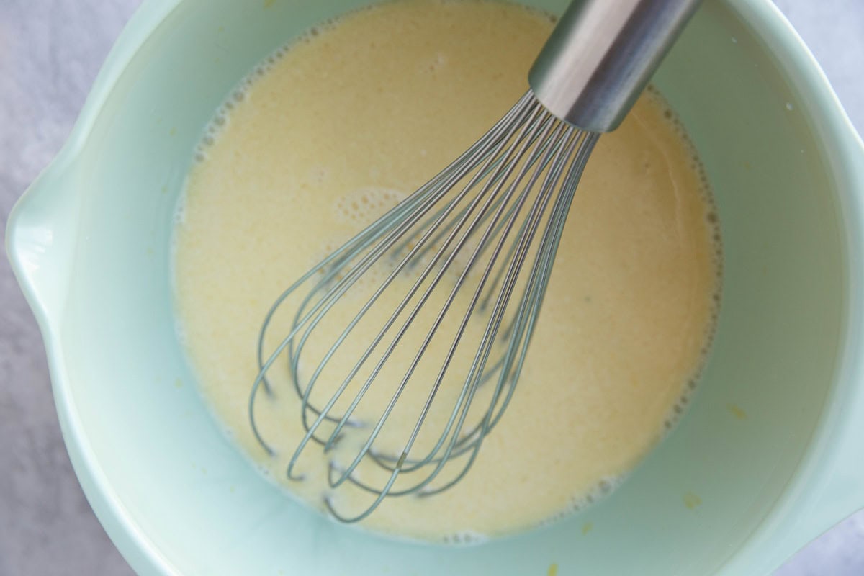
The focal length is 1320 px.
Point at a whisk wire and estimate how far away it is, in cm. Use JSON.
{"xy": [435, 254], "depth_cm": 44.4}
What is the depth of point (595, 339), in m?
0.449
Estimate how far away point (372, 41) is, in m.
0.441
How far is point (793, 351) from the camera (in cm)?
40.2
